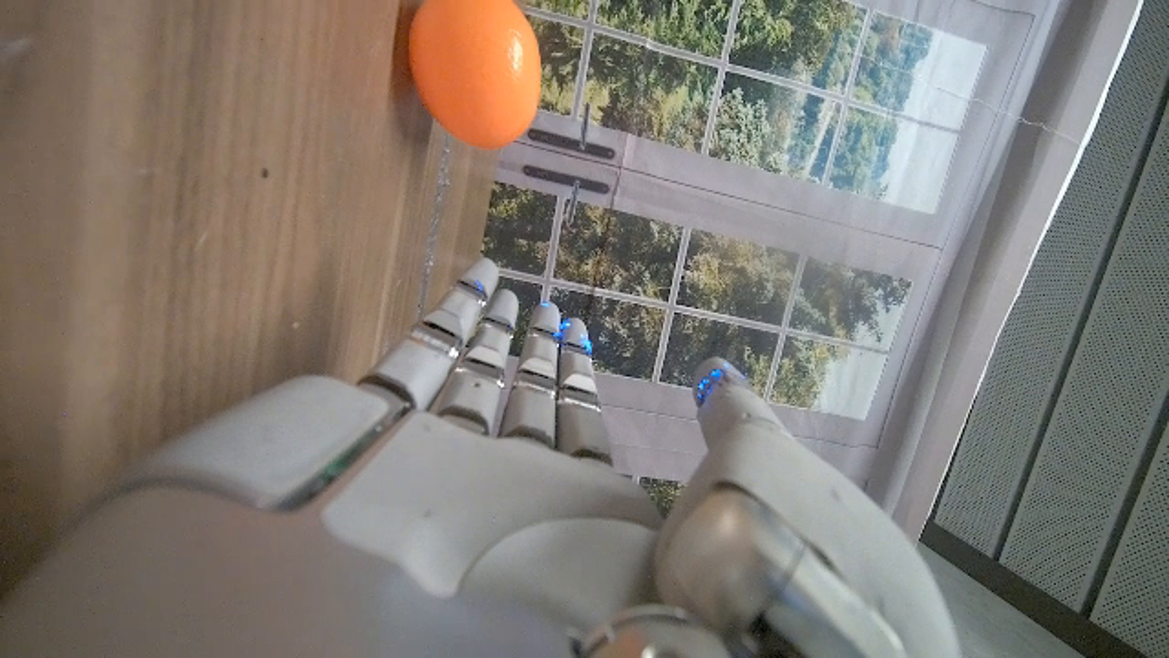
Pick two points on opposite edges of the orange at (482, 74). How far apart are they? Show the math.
True size ≈ 6.9 cm
Edges: (411, 74), (539, 74)
Size in the image = 539 - 411 = 128 px
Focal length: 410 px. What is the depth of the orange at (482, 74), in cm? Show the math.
Distance = focal length × true size / size in the image = 410 × 6.9 / 128 = 22.1 cm
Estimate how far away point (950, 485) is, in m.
1.371
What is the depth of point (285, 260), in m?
0.161
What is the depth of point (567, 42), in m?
0.579
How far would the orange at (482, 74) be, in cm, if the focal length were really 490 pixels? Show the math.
Distance = focal length × true size / size in the image = 490 × 6.9 / 128 = 26.4 cm
